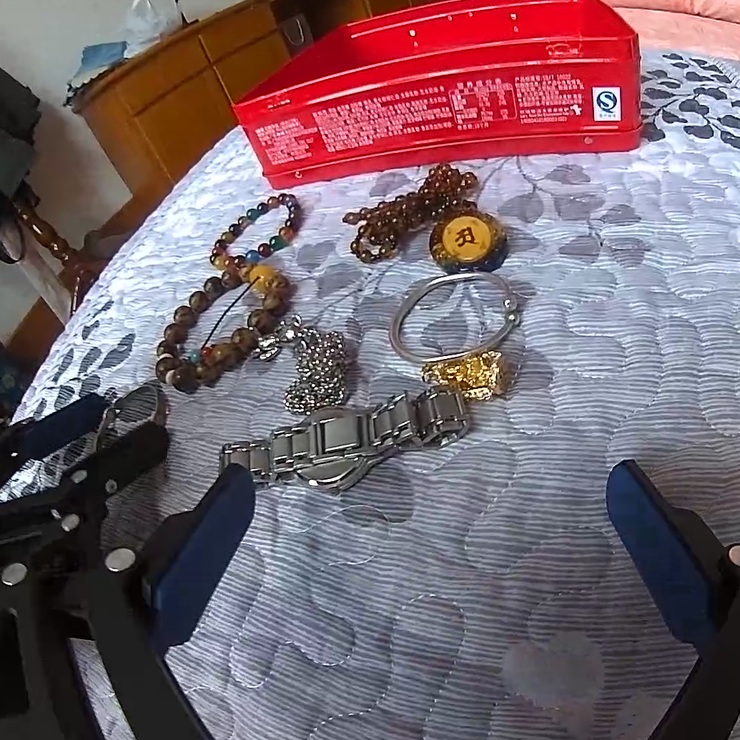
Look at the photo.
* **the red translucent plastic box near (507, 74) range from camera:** 8 in
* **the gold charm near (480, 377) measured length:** 1 in
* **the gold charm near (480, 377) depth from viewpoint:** 6 in
